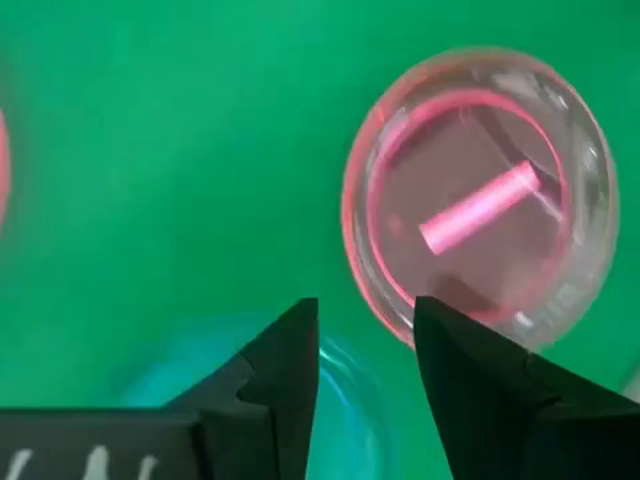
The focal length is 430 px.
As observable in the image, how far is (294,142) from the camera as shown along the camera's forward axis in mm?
209

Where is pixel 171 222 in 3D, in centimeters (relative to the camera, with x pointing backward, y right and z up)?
(-19.8, -6.8, 0.8)

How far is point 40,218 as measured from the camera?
0.18 metres

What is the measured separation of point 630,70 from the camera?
25.4cm

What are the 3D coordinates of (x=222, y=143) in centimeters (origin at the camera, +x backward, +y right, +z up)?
(-20.0, -4.5, 4.5)

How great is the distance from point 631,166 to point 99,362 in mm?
317

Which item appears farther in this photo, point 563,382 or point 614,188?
point 614,188

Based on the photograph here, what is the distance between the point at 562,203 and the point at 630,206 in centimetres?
5.3

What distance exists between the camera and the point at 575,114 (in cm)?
24.8

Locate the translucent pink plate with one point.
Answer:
(434, 167)

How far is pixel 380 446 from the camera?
0.24m

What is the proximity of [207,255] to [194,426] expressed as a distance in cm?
17.4

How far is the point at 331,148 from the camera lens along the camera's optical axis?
214 mm

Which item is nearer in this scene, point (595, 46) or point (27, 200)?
point (27, 200)

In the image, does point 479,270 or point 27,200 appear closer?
point 27,200

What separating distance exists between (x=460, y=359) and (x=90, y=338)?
6.94 inches

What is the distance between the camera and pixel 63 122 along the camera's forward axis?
0.18 meters

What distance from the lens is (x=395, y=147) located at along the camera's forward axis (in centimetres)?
21.9
